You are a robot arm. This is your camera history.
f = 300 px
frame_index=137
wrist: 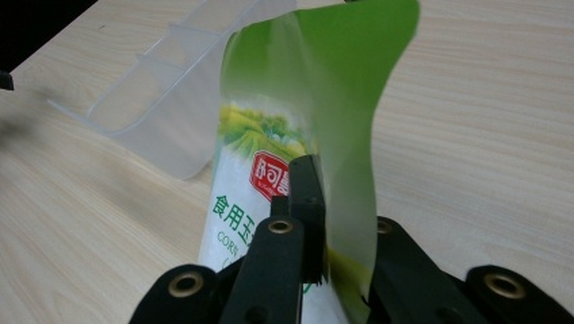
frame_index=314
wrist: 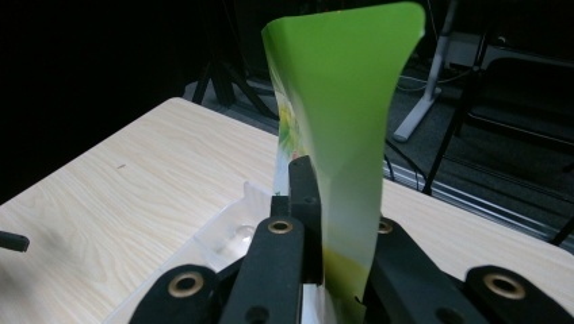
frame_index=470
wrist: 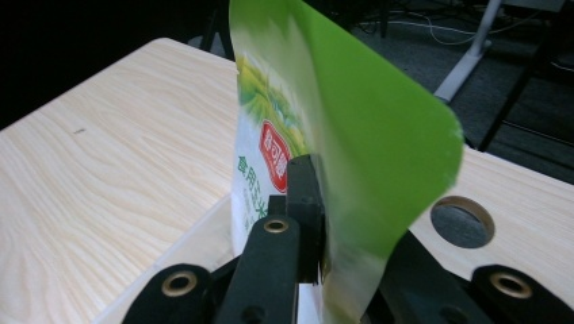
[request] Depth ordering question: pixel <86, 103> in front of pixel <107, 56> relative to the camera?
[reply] yes
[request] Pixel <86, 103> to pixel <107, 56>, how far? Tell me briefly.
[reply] About 763mm, straight-line.
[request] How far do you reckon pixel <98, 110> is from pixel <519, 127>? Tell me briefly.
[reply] Best guess: 1258mm.
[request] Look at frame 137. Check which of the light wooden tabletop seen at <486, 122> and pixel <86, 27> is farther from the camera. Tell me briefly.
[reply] Pixel <86, 27> is further away.
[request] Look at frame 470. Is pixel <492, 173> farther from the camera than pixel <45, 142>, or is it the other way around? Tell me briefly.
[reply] Pixel <45, 142>, it's more distant.
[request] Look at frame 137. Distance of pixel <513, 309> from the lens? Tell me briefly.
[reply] Close to 52mm.
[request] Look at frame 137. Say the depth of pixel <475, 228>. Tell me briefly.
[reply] Maybe 194mm.
